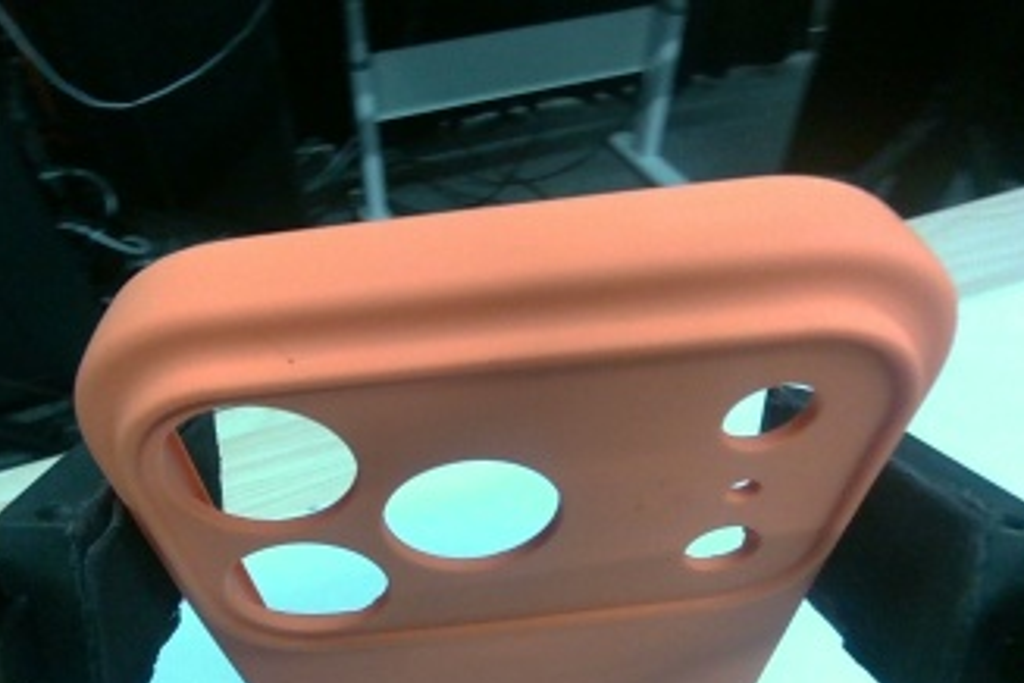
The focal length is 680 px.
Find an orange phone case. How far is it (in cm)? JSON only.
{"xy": [549, 336], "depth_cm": 5.5}
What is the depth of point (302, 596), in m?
0.291
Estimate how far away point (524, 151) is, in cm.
194.6
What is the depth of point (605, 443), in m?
0.062
